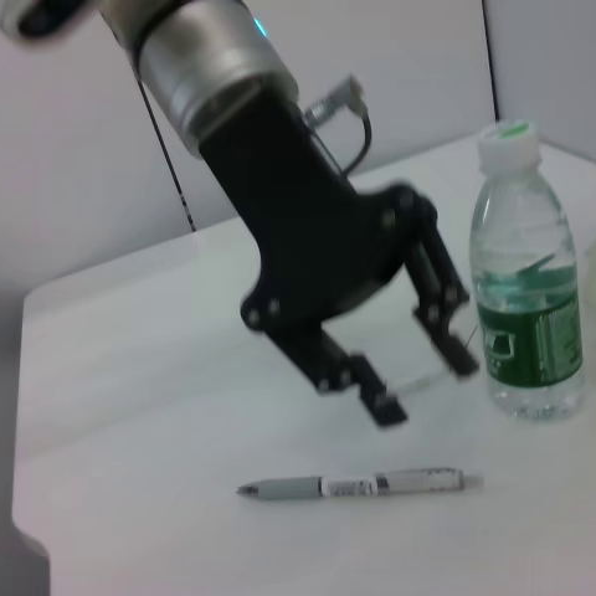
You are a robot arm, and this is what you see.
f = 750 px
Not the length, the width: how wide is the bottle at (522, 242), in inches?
The estimated width of the bottle at (522, 242) is 2.2 in.

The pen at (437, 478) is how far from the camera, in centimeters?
The camera is separated from the pen at (437, 478) by 43.4 cm.

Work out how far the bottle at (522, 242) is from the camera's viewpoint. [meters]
The bottle at (522, 242) sits 0.409 m from the camera.

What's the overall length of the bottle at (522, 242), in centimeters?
At full length, the bottle at (522, 242) measures close to 18.1 cm.

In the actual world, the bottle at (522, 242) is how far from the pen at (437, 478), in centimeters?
Measured point to point, the bottle at (522, 242) and the pen at (437, 478) are 14.3 cm apart.

